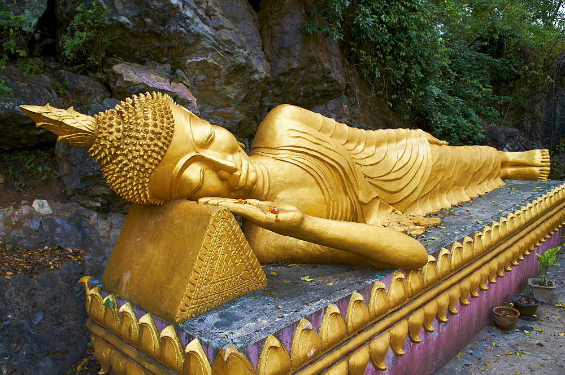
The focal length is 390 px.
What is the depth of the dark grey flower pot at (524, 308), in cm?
294.5
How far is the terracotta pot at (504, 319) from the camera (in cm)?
273.2
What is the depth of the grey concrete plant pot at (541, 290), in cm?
316.0
